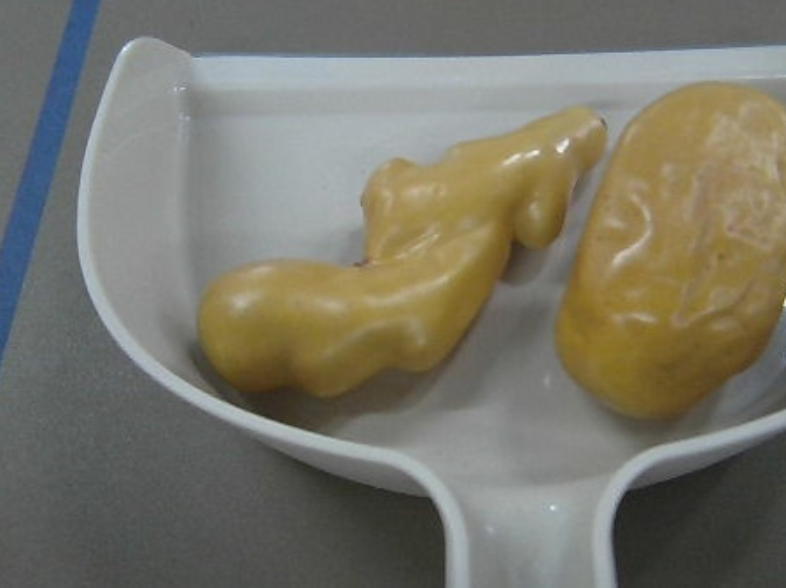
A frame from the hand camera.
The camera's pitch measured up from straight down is 30°.
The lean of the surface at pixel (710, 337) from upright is 45°.
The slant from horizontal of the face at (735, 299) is 24°.
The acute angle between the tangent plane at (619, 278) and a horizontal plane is 20°.
